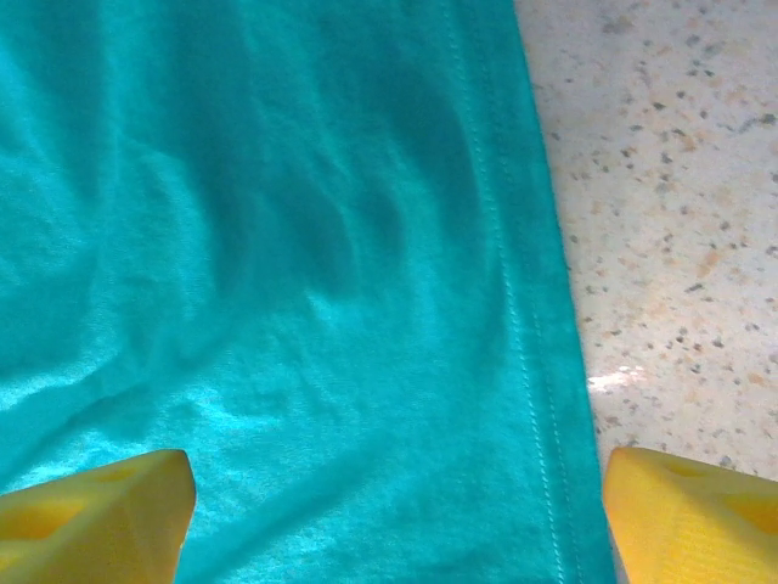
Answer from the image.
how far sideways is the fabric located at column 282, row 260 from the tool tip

35 millimeters left

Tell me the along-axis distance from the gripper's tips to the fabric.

around 70 millimeters

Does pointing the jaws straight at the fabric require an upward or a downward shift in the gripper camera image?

up

